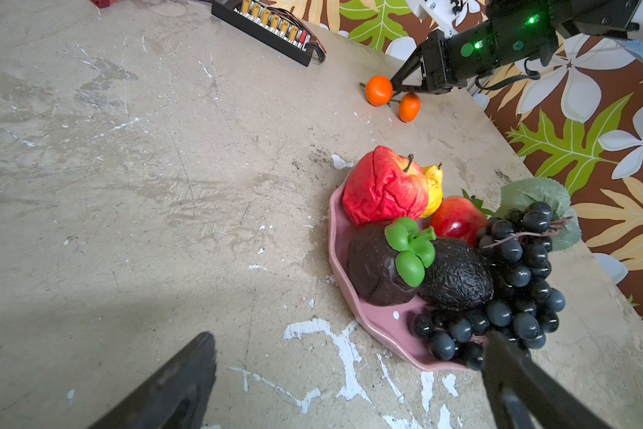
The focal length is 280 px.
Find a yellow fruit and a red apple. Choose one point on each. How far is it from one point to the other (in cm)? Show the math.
Yellow fruit: at (437, 192), depth ≈ 28.3 cm
Red apple: at (385, 194), depth ≈ 22.5 cm
Difference in the image plane ≈ 6.1 cm
Depth difference = 28.3 - 22.5 = 5.8 cm
Straight-line distance = √(difference in the image plane² + depth difference²) = √(6.1² + 5.8²) = 8.4 cm
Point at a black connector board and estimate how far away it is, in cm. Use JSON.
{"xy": [246, 14], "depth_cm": 37.7}
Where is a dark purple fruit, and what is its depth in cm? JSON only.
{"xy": [442, 344], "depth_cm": 21.1}
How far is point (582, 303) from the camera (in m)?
0.419
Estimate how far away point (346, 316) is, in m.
0.219
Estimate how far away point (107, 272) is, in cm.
16.0
